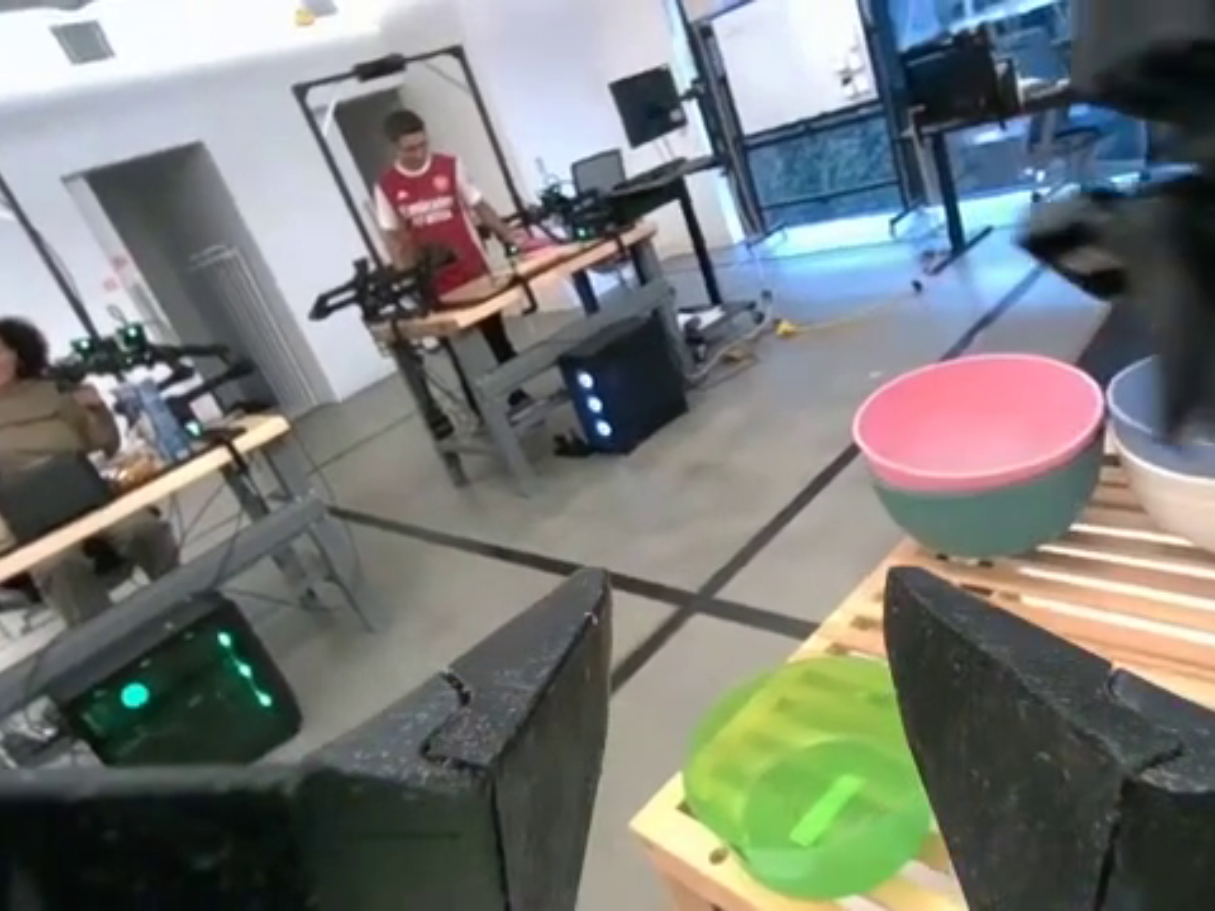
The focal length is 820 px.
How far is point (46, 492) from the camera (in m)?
2.475
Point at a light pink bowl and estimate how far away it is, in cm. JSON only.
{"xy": [978, 421], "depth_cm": 56.4}
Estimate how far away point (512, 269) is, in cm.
376.1
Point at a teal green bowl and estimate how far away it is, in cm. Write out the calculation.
Pixel: (978, 522)
Endpoints: (901, 527), (1096, 485)
Size in the image = √((1096 - 901)² + (527 - 485)²) = 199 px
Real size ≈ 11.6 cm
Depth = focal length × real size / size in the image = 820 × 11.6 / 199 = 47.8 cm
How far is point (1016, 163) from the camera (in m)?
4.794
